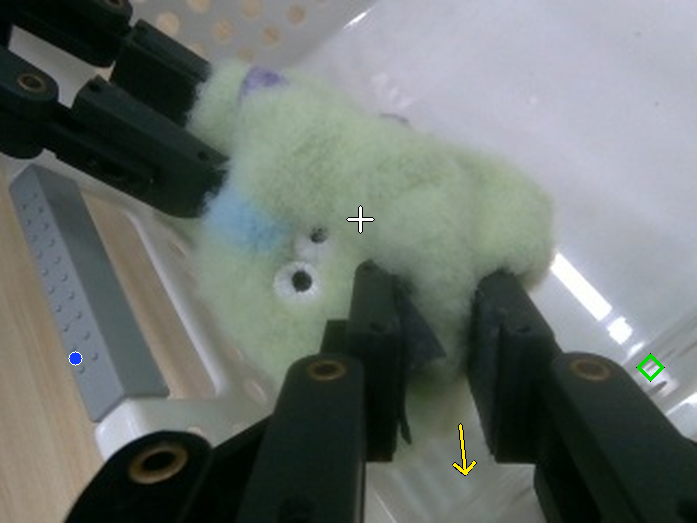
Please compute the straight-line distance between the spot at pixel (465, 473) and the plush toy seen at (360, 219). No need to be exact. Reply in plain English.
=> That's roughly 10 cm.
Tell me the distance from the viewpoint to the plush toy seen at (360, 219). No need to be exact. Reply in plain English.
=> Estimated at 9 cm.
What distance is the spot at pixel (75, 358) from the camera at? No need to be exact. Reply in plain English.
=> Estimated at 11 cm.
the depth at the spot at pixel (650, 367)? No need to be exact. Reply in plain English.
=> 13 cm or so.
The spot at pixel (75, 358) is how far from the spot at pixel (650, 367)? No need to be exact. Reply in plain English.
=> Around 15 cm.
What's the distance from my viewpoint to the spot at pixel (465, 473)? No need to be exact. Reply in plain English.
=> Maybe 15 cm.
